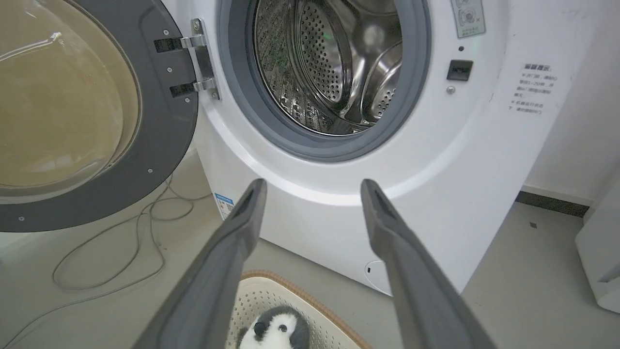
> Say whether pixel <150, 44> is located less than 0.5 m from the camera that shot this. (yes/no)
Yes.
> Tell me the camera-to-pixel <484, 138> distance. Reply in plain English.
0.265 m from the camera.
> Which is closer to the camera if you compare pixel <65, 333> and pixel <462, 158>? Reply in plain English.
Pixel <462, 158> is closer.
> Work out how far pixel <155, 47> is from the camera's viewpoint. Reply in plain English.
About 0.368 m.
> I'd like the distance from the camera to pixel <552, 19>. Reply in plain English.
Pixel <552, 19> sits about 0.191 m away.
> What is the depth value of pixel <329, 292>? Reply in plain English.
It's roughly 0.542 m from the lens.
